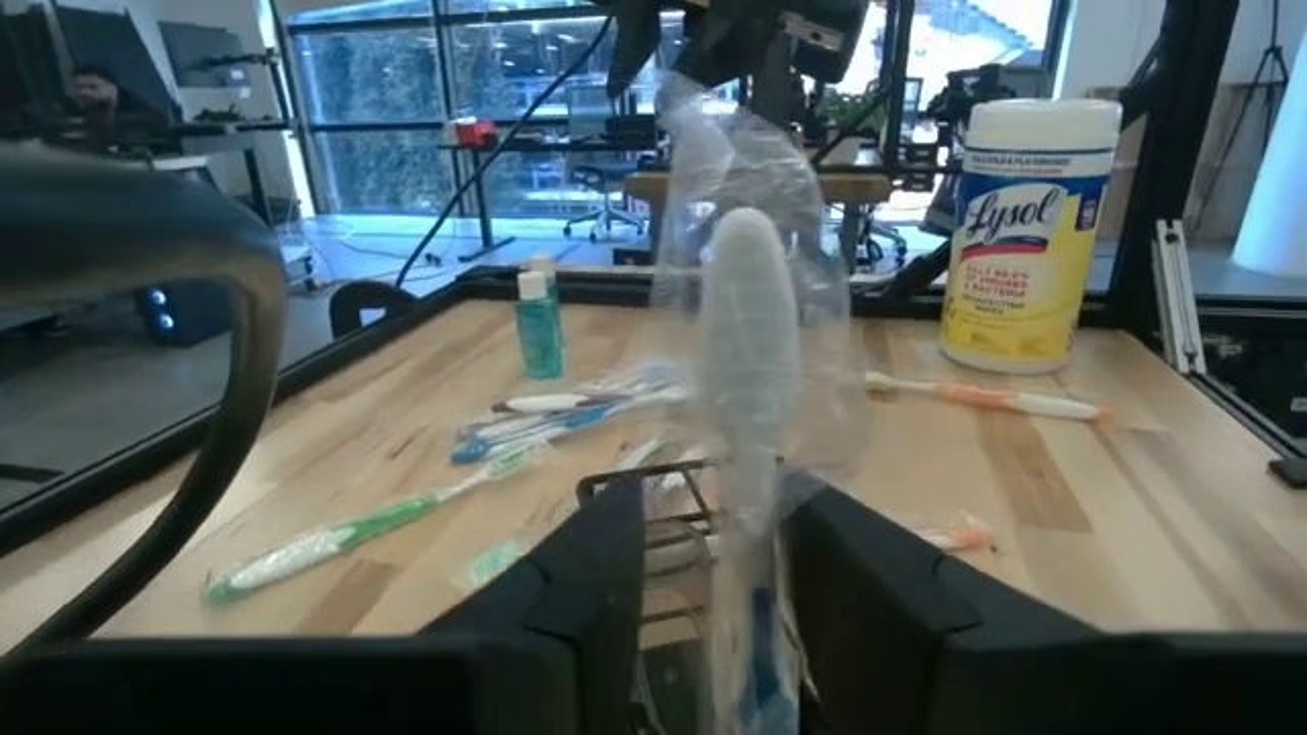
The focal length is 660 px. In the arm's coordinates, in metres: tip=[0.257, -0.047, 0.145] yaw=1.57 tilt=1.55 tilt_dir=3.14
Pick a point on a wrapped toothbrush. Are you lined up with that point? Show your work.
Wrapped toothbrush: at (748, 409)
Where the gripper would land if it went straight down: (718, 488)
Gap right in the picture ≈ 0.003 m
Gap up in the picture ≈ -0.006 m (measured in the arm's xy plane; from this camera angle, the point appears above the landing spot)
Picture right, in the arm's axes = (cos(yaw), sin(yaw)) = (cos(1.57), sin(1.57)) = (0.001, 1.000)
Picture up, in the arm's axes = (-sin(yaw), cos(yaw)) = (-1.000, 0.001)
Move = gap right × picture right + gap up × picture up = 0.003 × (0.001, 1.000) + (-0.006) × (-1.000, 0.001) = (0.006, 0.003) m
Goal = tip + move = (0.257, -0.047) + (0.006, 0.003) = (0.263, -0.044) m
Distance to move = √(0.006² + 0.003²) = 0.007 m
Lined up (within 0.02 m)? 0.007 < 0.02, so yes
